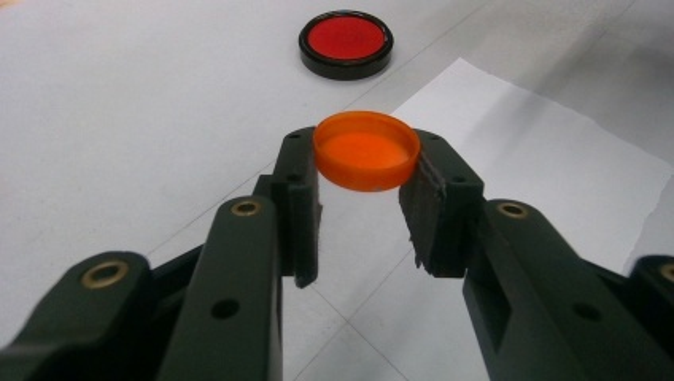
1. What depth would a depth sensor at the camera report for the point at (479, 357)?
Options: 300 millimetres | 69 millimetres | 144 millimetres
144 millimetres
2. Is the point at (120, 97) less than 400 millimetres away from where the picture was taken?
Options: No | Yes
Yes
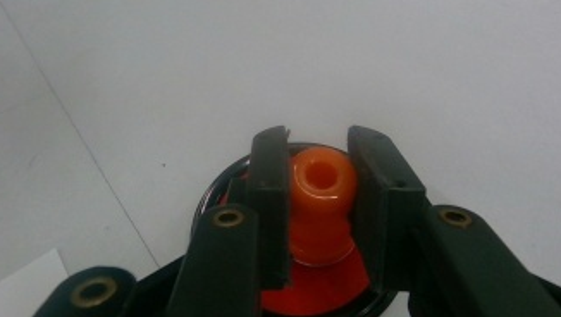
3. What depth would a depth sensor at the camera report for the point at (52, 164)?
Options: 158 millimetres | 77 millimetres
158 millimetres
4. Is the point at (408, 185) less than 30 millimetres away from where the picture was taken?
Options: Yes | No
No
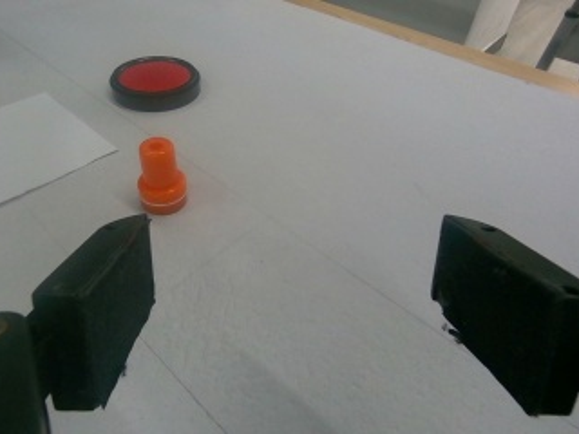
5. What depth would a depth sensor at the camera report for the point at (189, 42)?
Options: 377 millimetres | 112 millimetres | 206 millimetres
377 millimetres
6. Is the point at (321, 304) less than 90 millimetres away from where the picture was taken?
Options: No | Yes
No
